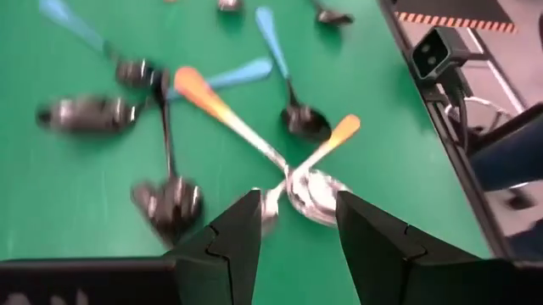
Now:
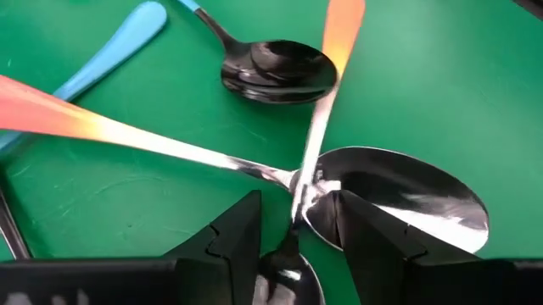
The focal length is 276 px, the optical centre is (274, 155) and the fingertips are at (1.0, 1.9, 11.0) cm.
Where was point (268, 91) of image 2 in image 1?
[296, 131]
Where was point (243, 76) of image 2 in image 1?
[291, 119]
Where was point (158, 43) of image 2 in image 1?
[259, 83]
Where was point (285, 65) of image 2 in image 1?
[311, 122]
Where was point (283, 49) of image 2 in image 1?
[314, 115]
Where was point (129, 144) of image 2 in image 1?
[234, 126]
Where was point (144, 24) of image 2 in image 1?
[257, 71]
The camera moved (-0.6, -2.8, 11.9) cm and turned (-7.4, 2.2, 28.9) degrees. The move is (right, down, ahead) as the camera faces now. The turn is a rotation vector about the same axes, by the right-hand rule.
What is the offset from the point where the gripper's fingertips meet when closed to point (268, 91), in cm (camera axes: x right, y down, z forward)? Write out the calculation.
Same point in image 1: (296, 131)
Lens distortion: small
With the camera's turn undone = (296, 131) rotated by (7.4, -2.2, -28.9) degrees = (263, 91)
Parallax in x = 263 - 268 = -5 px, too small to triangulate
Depth by eye ≈ 10.8 cm
Right of the camera = (x - centre x) * depth / focal length = (268 - 274) * 10.8 / 276 = -0.2 cm
Down from the camera = (y - centre y) * depth / focal length = (91 - 155) * 10.8 / 276 = -2.5 cm
Offset = (right, down, depth) - fingertips = (-0.2, -2.5, 10.8) - (1.0, 1.9, 11.0) = (-1.2, -4.4, -0.2) cm
Between the fingers? no
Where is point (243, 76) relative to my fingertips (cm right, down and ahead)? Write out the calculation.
Same point in image 1: (291, 119)
Lens distortion: small
With the camera's turn undone = (291, 119) rotated by (7.4, -2.2, -28.9) degrees = (252, 82)
Parallax in x = 252 - 243 = 9 px, too small to triangulate
Depth by eye ≈ 11.2 cm
Right of the camera = (x - centre x) * depth / focal length = (243 - 274) * 11.2 / 276 = -1.3 cm
Down from the camera = (y - centre y) * depth / focal length = (76 - 155) * 11.2 / 276 = -3.2 cm
Offset = (right, down, depth) - fingertips = (-1.3, -3.2, 11.2) - (1.0, 1.9, 11.0) = (-2.3, -5.1, 0.2) cm
Between the fingers? no
